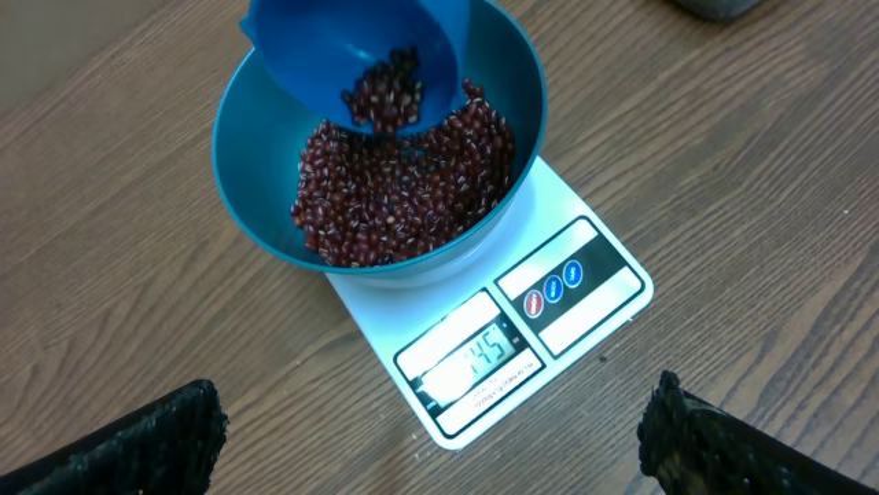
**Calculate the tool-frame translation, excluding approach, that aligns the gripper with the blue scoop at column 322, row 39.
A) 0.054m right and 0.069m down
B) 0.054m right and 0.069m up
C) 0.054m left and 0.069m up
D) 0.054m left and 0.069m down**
C

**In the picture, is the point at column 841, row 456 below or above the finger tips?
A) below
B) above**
A

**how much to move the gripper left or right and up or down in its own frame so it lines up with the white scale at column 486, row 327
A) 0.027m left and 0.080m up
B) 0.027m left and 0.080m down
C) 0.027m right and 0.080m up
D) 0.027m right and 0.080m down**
D

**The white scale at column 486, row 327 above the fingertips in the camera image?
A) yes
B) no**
A

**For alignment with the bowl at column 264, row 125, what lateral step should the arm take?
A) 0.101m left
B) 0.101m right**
A

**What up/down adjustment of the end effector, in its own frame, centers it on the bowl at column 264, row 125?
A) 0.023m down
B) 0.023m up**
B

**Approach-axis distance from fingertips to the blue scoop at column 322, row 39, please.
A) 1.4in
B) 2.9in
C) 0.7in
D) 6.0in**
D

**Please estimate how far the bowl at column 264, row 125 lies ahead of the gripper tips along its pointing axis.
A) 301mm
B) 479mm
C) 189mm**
C

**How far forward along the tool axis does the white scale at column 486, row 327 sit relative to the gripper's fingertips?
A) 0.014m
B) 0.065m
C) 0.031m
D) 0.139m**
D

